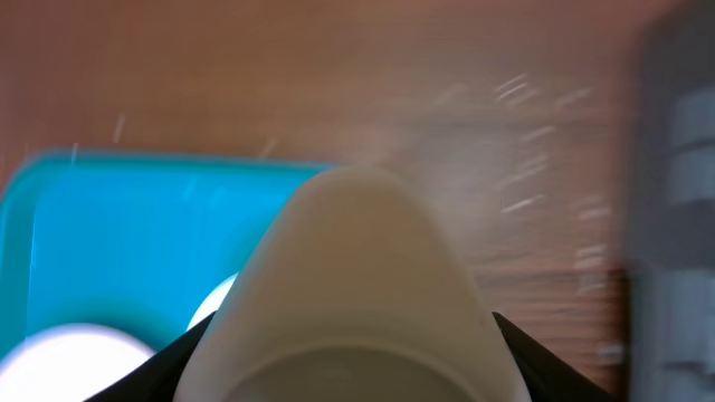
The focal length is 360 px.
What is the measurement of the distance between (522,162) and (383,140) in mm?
98

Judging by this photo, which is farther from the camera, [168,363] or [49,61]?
[49,61]

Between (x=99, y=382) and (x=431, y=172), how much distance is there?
30.0 cm

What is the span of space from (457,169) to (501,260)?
7.1 centimetres

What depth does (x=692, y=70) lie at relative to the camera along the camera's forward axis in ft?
0.781

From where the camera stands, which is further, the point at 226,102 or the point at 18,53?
the point at 18,53

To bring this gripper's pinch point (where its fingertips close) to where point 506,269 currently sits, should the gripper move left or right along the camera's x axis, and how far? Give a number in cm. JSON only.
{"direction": "right", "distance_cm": 10.6}

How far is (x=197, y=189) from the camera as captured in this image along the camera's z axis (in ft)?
0.920

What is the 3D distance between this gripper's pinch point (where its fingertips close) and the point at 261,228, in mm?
190

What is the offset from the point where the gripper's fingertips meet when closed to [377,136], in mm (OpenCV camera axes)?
(17, -81, 172)

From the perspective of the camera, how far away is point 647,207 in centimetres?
23.9

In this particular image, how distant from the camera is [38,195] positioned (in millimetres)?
295

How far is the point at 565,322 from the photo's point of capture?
0.803 ft

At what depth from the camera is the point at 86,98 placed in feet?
0.982

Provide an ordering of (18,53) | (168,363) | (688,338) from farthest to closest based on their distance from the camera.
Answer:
(18,53), (688,338), (168,363)

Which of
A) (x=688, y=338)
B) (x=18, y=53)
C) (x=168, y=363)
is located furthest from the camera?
(x=18, y=53)

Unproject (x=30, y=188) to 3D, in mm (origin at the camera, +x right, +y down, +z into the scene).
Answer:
(-262, -9, 291)

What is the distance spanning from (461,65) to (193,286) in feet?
0.851

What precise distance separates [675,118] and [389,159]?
19.1 centimetres

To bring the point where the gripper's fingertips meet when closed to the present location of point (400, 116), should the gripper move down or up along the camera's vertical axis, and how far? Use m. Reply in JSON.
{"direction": "up", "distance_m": 0.095}

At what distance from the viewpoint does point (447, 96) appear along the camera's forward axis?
0.261m

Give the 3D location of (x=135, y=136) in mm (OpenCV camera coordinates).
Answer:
(-177, -51, 292)

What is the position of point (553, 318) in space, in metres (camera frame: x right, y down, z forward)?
(0.136, 0.082, 0.246)

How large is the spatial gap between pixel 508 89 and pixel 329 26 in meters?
0.141

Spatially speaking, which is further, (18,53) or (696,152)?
(18,53)

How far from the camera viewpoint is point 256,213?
273 millimetres

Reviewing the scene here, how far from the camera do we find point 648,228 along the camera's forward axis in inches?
9.41
